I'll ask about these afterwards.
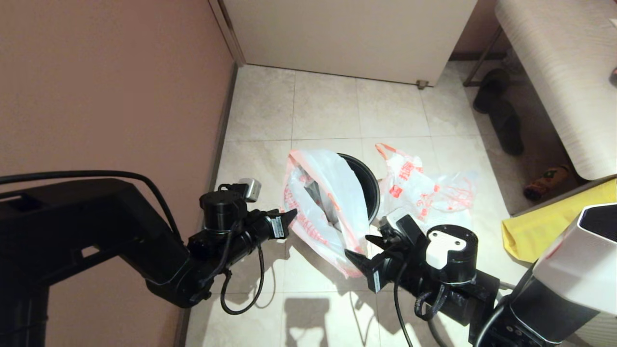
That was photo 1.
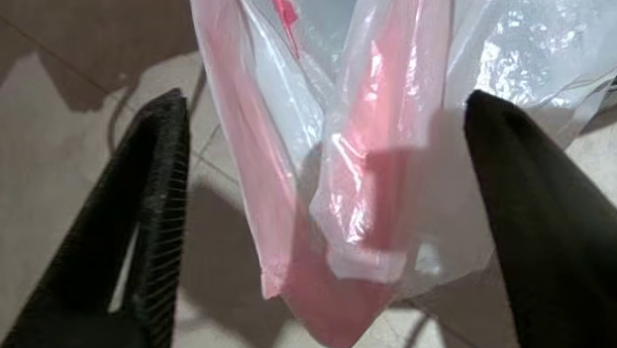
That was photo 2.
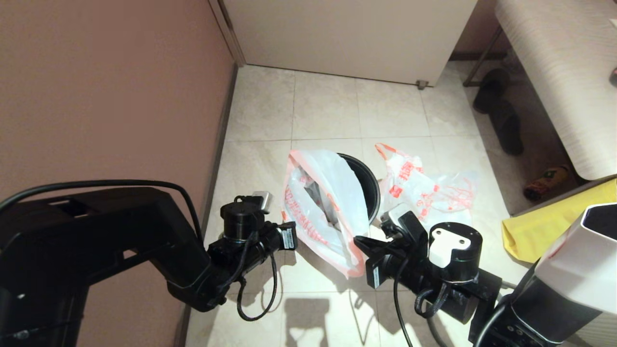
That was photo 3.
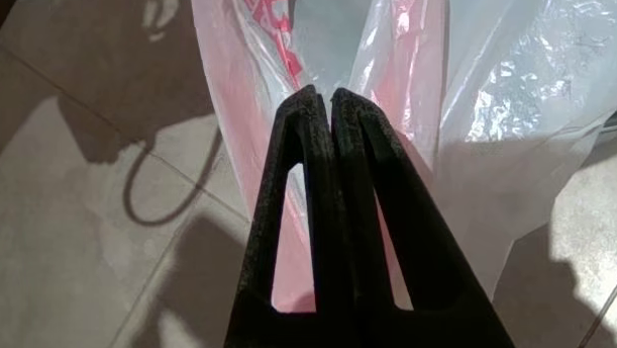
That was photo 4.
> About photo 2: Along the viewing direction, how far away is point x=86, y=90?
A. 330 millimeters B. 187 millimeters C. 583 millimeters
C. 583 millimeters
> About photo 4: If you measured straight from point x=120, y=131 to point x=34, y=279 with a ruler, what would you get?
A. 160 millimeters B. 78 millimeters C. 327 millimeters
A. 160 millimeters
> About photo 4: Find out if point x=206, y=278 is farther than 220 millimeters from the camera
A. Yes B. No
A. Yes
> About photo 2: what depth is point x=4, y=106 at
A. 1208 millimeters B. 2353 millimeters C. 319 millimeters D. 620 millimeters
D. 620 millimeters
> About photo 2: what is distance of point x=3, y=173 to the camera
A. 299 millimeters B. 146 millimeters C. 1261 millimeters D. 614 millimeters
D. 614 millimeters
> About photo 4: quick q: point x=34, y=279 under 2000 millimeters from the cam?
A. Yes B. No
A. Yes
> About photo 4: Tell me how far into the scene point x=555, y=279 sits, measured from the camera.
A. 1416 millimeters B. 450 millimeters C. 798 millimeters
B. 450 millimeters
